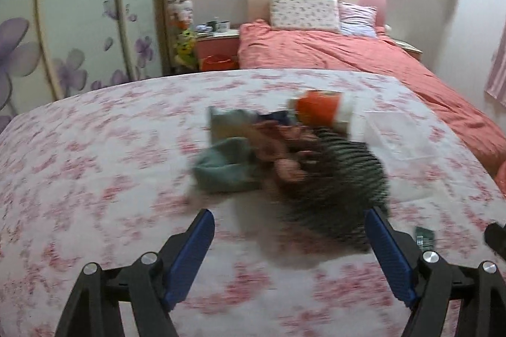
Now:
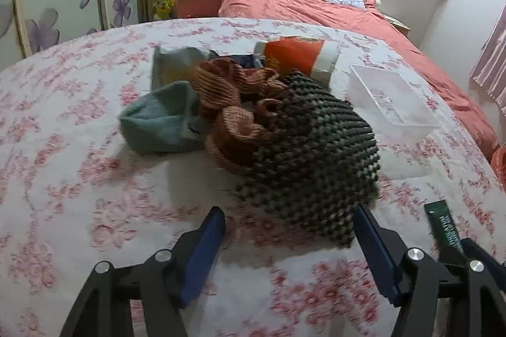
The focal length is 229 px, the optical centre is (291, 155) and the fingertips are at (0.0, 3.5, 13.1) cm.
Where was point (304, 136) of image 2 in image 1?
[332, 176]
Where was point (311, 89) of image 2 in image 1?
[334, 141]
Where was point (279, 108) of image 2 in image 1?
[313, 157]
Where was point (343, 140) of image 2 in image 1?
[360, 176]
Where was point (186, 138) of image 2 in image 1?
[245, 181]
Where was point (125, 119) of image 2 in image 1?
[198, 168]
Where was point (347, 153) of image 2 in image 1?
[363, 185]
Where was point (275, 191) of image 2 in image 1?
[314, 215]
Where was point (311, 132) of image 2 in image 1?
[337, 173]
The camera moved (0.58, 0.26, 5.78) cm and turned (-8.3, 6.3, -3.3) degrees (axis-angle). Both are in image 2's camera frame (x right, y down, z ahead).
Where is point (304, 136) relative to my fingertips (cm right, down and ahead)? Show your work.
Same point in image 1: (332, 176)
Lens distortion: small
With the camera's turn undone = (332, 176) rotated by (8.3, -6.3, 3.3) degrees = (306, 144)
Shift in y = 144 - 136 = 8 px, too small to triangulate
Depth by eye ≈ 12.9 cm
Right of the camera = (x - centre x) * depth / focal length = (304 - 291) * 12.9 / 229 = 0.7 cm
Down from the camera = (y - centre y) * depth / focal length = (136 - 155) * 12.9 / 229 = -1.1 cm
Offset = (right, down, depth) - fingertips = (0.7, -1.1, 12.9) - (0.0, 3.5, 13.1) = (0.7, -4.6, -0.2) cm
Between the fingers? no
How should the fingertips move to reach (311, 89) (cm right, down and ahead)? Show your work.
Same point in image 1: (334, 141)
Lens distortion: too large to triangulate
Depth by eye ≈ 15.2 cm
Right of the camera = (x - centre x) * depth / focal length = (311 - 291) * 15.2 / 229 = 1.3 cm
Down from the camera = (y - centre y) * depth / focal length = (89 - 155) * 15.2 / 229 = -4.4 cm
Offset = (right, down, depth) - fingertips = (1.3, -4.4, 15.2) - (0.0, 3.5, 13.1) = (1.3, -7.9, 2.1) cm
Between the fingers? no
